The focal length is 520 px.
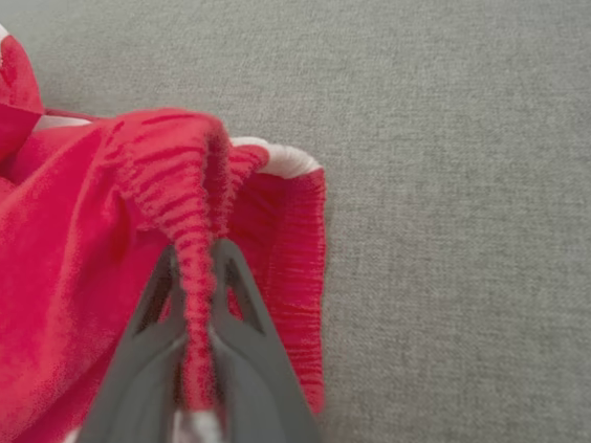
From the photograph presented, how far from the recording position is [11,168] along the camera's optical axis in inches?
7.32

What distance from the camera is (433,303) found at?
148 mm

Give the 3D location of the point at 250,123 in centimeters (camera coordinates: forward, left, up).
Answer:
(20.8, 1.8, 3.9)

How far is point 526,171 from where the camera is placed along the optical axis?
0.560 feet

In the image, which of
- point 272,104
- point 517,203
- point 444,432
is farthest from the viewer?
point 272,104

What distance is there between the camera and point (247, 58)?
241 mm

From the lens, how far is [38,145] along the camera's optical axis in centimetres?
18.4

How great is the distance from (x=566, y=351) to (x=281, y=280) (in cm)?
7.4

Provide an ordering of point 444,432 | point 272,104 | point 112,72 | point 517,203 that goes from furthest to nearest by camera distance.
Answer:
point 112,72 → point 272,104 → point 517,203 → point 444,432

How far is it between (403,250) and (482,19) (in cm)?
12.1

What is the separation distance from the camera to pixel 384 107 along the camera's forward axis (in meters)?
0.202

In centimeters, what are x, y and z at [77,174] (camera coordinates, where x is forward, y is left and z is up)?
(11.8, 5.2, 1.1)

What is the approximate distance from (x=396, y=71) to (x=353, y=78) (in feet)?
0.054

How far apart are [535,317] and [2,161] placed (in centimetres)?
18.5

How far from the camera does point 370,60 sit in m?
0.221

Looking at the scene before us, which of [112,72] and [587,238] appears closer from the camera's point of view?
[587,238]

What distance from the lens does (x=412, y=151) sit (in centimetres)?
18.4

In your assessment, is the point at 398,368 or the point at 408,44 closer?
the point at 398,368

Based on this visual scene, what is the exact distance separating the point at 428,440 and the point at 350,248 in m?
0.059

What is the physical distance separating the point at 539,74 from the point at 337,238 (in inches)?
3.83

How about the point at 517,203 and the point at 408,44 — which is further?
the point at 408,44

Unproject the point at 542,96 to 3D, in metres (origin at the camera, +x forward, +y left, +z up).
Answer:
(0.190, -0.083, 0.042)

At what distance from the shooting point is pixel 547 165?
6.73 inches
